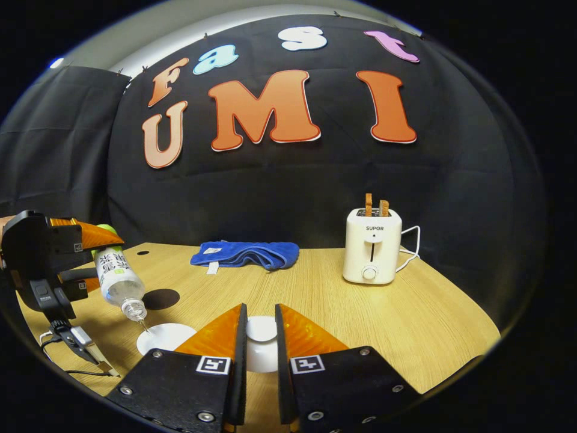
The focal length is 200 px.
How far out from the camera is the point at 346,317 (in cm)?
26.2

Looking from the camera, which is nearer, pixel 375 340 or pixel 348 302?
pixel 375 340

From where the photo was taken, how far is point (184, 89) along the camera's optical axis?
52.3cm

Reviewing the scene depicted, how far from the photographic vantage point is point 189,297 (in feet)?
1.064

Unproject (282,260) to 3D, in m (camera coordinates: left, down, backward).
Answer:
(0.013, 0.129, -0.491)

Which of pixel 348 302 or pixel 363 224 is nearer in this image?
pixel 348 302

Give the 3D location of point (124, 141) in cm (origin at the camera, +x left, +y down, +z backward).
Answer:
(79.4, -44.8, -62.4)

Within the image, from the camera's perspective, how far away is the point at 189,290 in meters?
0.357

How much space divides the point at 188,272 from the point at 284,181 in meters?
0.399

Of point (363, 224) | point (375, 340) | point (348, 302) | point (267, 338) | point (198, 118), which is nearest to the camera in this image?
point (267, 338)

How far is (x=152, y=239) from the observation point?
69.6 cm

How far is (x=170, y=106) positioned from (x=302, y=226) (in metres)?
0.748

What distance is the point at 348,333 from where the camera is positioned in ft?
0.718

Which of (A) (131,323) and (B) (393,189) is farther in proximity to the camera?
(B) (393,189)

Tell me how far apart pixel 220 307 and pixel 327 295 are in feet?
0.678

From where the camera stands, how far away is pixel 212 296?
1.115 ft

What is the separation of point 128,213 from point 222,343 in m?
0.955

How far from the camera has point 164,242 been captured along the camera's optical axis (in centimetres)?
68.7

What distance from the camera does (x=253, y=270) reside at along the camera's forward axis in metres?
0.483

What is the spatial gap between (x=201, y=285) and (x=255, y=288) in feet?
0.432

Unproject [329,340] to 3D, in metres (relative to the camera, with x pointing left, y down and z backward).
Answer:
(-0.027, 0.080, -0.088)

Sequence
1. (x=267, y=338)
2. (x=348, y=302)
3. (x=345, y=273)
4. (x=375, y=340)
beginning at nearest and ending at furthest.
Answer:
(x=267, y=338), (x=375, y=340), (x=348, y=302), (x=345, y=273)

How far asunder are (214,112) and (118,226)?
0.827 m
